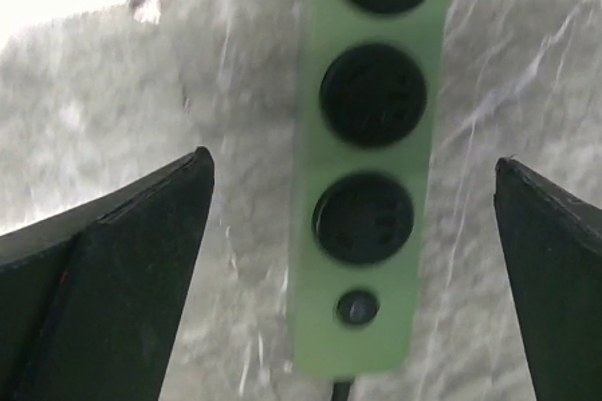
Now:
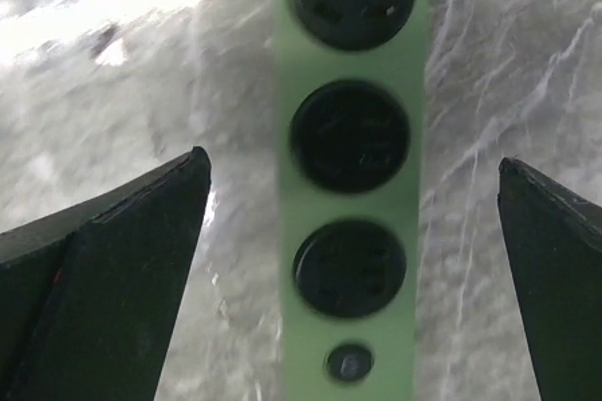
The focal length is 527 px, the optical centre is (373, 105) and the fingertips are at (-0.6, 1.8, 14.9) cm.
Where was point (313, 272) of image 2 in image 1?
[331, 220]
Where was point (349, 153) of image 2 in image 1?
[372, 110]
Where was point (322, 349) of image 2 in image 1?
[333, 293]
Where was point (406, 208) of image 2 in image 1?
[418, 164]
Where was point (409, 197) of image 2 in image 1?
[421, 154]
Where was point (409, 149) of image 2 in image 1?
[424, 109]
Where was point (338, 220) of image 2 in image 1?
[357, 172]
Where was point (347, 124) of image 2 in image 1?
[373, 82]
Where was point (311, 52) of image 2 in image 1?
[344, 15]
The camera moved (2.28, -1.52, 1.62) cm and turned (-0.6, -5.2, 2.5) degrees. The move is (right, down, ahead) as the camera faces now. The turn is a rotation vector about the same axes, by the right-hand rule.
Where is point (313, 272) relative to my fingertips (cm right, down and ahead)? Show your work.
Match in image 1: (331, 220)
Lens distortion: small
Corrected for the turn = (331, 220) rotated by (0.6, 5.2, -2.5) degrees = (384, 215)
Disparity in x = 384 - 313 = 71 px
Pixels from centre = 384 - 373 = 11 px
Depth = (focal length * move right - pixels from centre * move ahead) / disparity = (527 * 2.28 - 11 * 1.62) / 71 = (1201.56 - 17.82) / 71 = 1183.74 / 71 = 16.7 cm
Right of the camera = (x - centre x) * depth / focal length = (313 - 373) * 16.7 / 527 = -1.9 cm
Down from the camera = (y - centre y) * depth / focal length = (272 - 105) * 16.7 / 527 = 5.3 cm
Offset = (right, down, depth) - fingertips = (-1.9, 5.3, 16.7) - (-0.6, 1.8, 14.9) = (-1.3, 3.5, 1.8) cm
Between the fingers? no
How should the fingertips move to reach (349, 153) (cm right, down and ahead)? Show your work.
Match in image 1: (372, 110)
Lens distortion: small
Corrected for the turn = (372, 110) rotated by (0.6, 5.2, -2.5) degrees = (420, 103)
Disparity in x = 420 - 349 = 71 px
Pixels from centre = 420 - 373 = 47 px
Depth = (focal length * move right - pixels from centre * move ahead) / disparity = (527 * 2.28 - 47 * 1.62) / 71 = (1201.56 - 76.14) / 71 = 1125.42 / 71 = 15.9 cm
Right of the camera = (x - centre x) * depth / focal length = (349 - 373) * 15.9 / 527 = -0.7 cm
Down from the camera = (y - centre y) * depth / focal length = (153 - 105) * 15.9 / 527 = 1.4 cm
Offset = (right, down, depth) - fingertips = (-0.7, 1.4, 15.9) - (-0.6, 1.8, 14.9) = (-0.1, -0.4, 1.0) cm
Between the fingers? maybe
